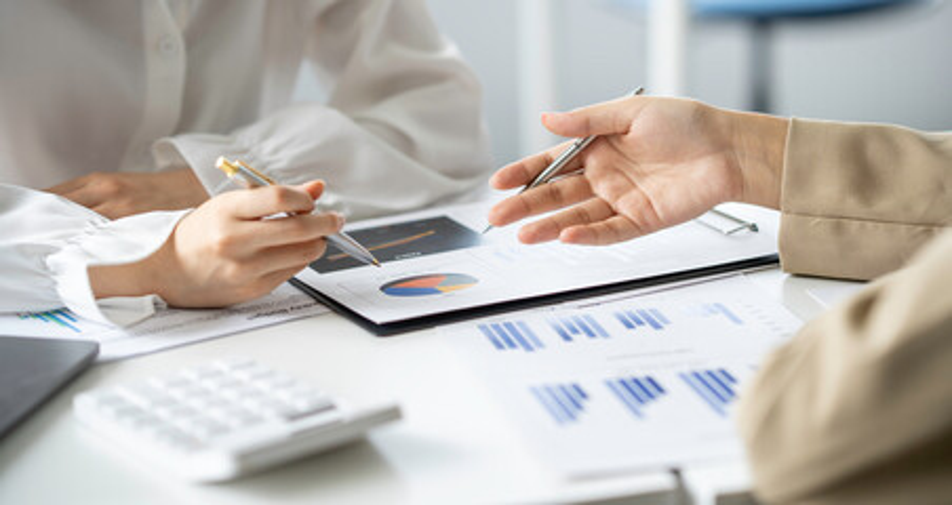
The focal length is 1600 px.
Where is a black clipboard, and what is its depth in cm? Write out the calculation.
Location: (529, 301)
Edge pixels: (293, 285), (778, 264)
Size in pixels = √((778 − 293)² + (285 − 264)²) = 485 px
True size ≈ 26.9 cm
Distance = focal length × true size ÷ size in pixels = 1600 × 26.9 ÷ 485 = 88.7 cm
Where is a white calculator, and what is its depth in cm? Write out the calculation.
Location: (226, 417)
Edge pixels: (74, 413), (399, 417)
Size in pixels = √((399 − 74)² + (417 − 413)²) = 325 px
True size ≈ 15.1 cm
Distance = focal length × true size ÷ size in pixels = 1600 × 15.1 ÷ 325 = 74.3 cm
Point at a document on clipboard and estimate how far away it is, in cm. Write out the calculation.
Location: (510, 268)
Edge pixels: (291, 280), (776, 247)
Size in pixels = √((776 − 291)² + (280 − 247)²) = 486 px
True size ≈ 29.4 cm
Distance = focal length × true size ÷ size in pixels = 1600 × 29.4 ÷ 486 = 96.8 cm
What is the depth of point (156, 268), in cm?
93.5
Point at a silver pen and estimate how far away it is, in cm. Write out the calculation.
Location: (264, 179)
Edge pixels: (220, 156), (378, 266)
Size in pixels = √((378 − 220)² + (266 − 156)²) = 193 px
True size ≈ 11.0 cm
Distance = focal length × true size ÷ size in pixels = 1600 × 11.0 ÷ 193 = 91.2 cm
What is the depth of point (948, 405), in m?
0.653
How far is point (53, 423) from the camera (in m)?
0.796
